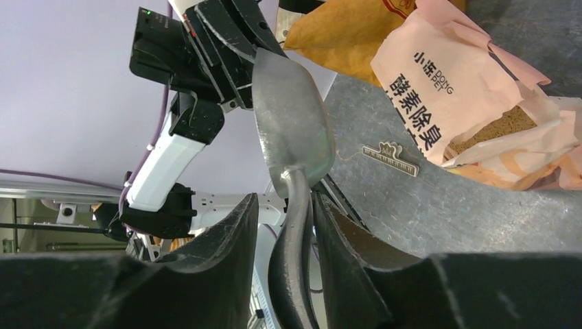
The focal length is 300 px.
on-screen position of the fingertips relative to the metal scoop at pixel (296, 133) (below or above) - Below.
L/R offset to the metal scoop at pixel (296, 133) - 0.6 centimetres to the right.
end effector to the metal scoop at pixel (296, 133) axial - 3.9 centimetres.
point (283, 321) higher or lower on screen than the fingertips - Lower.
